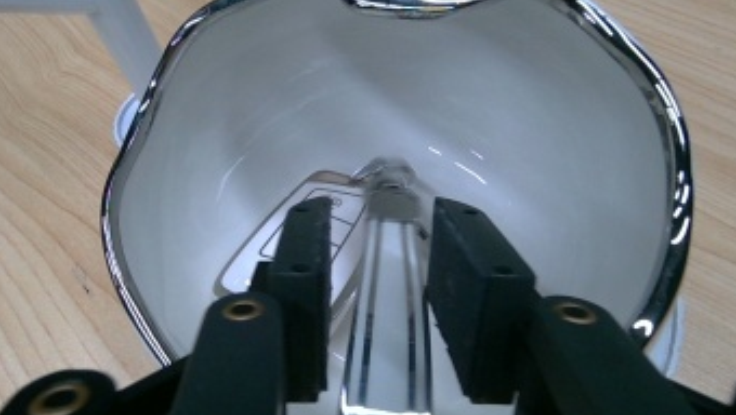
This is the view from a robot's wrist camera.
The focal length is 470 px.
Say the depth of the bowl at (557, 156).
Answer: 12.9 cm
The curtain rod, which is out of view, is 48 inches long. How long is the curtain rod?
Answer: 48 inches
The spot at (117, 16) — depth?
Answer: 17.2 cm
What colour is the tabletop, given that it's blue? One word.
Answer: Brown
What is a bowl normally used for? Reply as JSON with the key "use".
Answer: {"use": "holding food or other items"}
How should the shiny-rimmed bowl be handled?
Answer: Gently, keeping it level
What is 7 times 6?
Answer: It's 42
